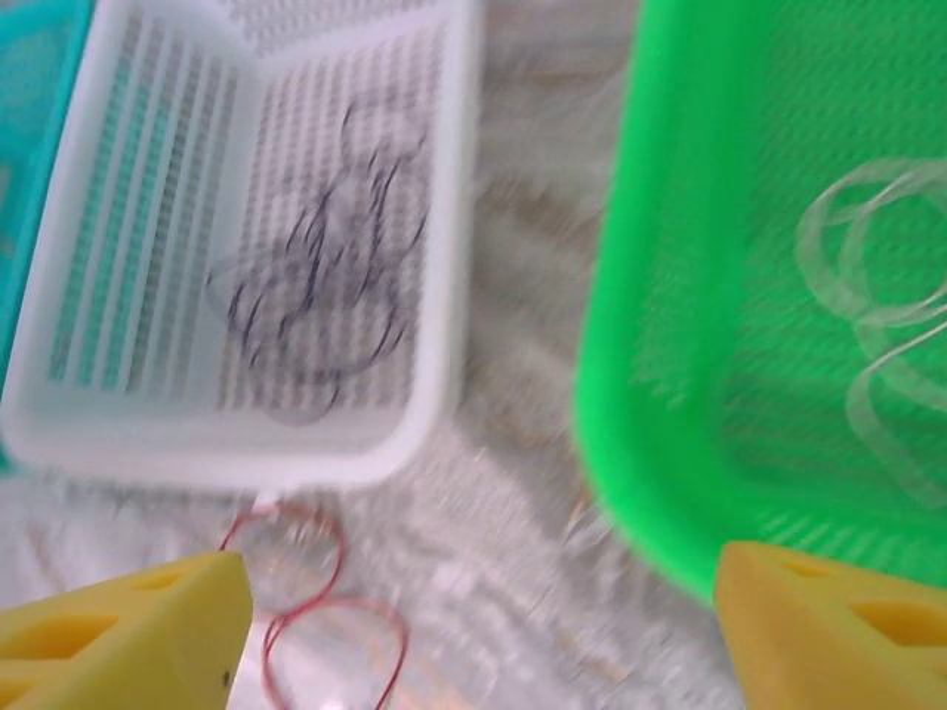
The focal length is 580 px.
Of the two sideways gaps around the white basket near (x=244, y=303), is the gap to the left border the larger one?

no

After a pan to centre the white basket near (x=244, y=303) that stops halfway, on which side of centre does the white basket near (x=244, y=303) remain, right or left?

left

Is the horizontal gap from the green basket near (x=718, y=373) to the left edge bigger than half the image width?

yes

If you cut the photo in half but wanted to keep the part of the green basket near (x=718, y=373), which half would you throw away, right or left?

left

